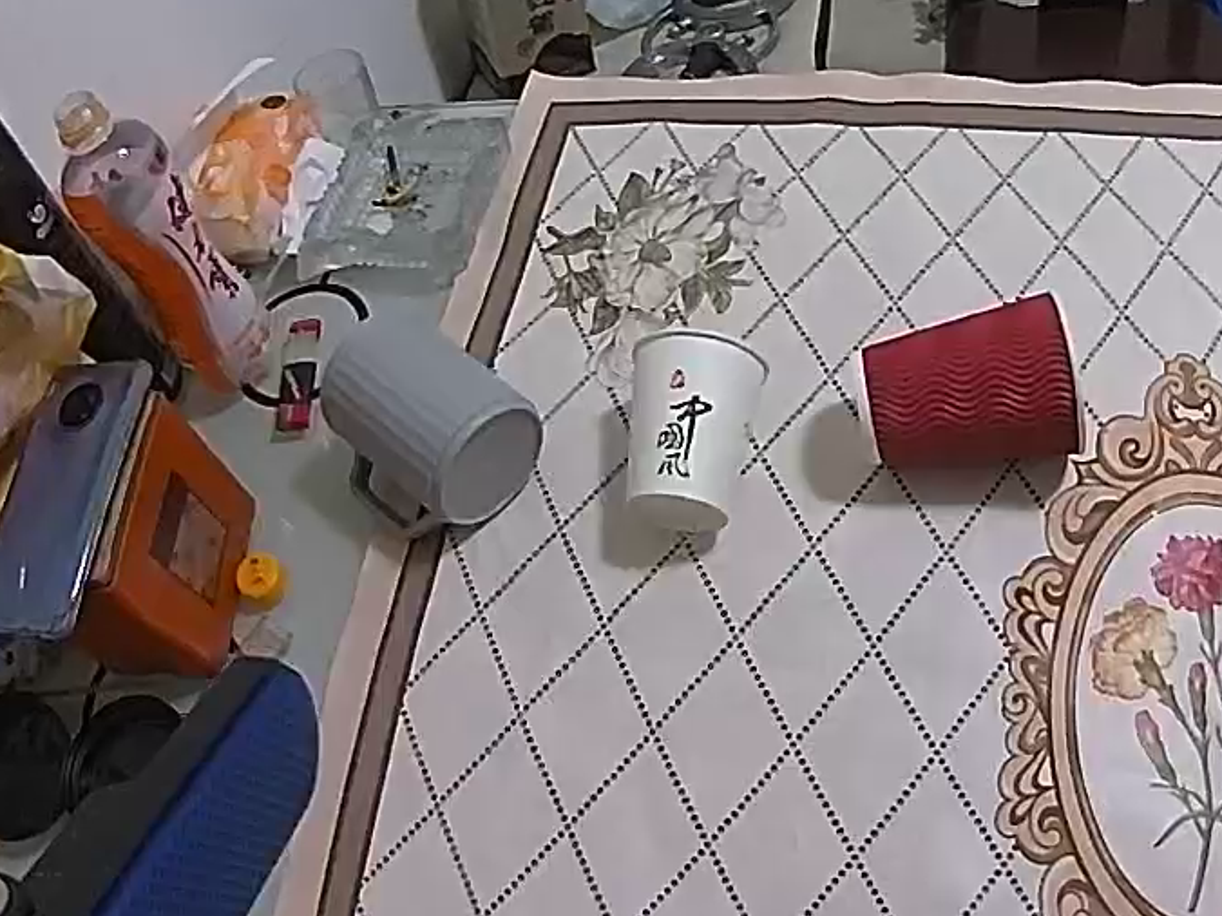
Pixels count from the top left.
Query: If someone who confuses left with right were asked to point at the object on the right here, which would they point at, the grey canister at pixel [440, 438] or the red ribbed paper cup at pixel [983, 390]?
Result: the grey canister
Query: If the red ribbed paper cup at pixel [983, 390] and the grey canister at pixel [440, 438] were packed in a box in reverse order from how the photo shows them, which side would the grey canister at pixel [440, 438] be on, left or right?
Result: right
